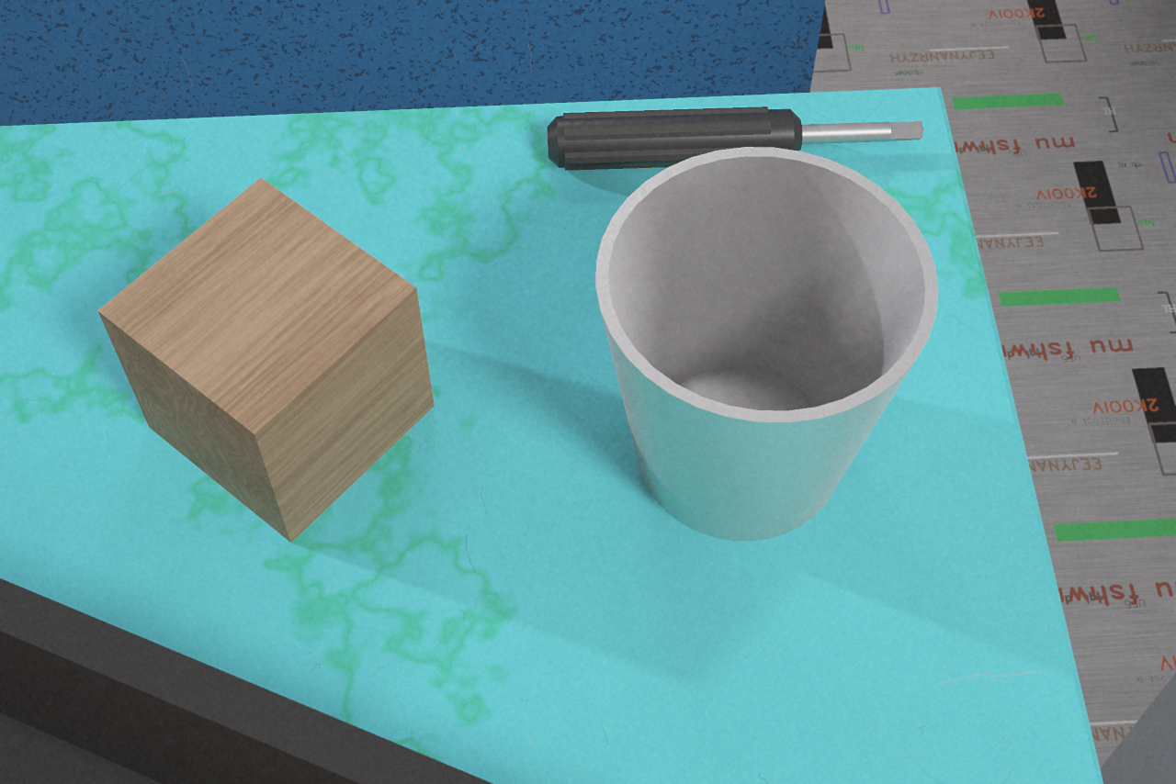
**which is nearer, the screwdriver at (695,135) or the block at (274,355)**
The block.

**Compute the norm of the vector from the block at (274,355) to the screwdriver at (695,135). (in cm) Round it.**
Around 16cm.

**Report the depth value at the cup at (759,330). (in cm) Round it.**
Around 44cm.

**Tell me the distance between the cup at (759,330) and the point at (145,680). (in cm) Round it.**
Around 19cm.

